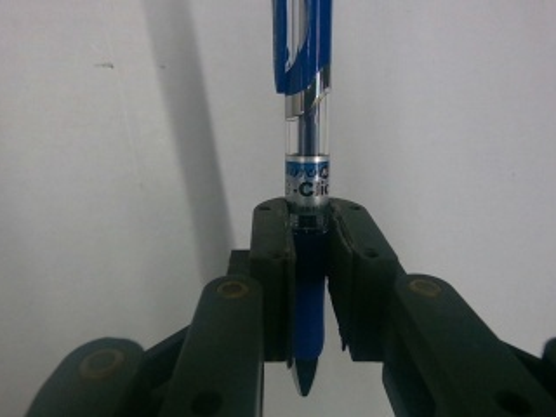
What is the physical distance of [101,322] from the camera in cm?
13.0

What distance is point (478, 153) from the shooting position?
0.581 ft

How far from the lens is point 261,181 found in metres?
0.146

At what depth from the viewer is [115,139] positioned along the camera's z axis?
0.129m

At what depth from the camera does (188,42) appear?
13.5 cm

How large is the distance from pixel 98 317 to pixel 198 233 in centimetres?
4.5

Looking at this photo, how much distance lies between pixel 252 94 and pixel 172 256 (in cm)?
6.7

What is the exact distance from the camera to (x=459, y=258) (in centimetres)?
17.6

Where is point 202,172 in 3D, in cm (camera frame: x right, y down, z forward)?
(-2.8, -1.3, 13.9)

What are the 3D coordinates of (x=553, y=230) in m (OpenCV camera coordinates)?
(0.141, 0.011, 0.194)

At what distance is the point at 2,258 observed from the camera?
12.0 cm

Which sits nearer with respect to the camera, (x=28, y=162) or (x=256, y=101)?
(x=28, y=162)

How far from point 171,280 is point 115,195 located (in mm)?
36

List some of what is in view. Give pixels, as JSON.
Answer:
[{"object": "pen", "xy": [303, 113]}]

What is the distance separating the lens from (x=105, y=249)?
0.425 ft

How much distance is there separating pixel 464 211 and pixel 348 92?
0.079 meters

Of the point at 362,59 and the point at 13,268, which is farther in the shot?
the point at 362,59
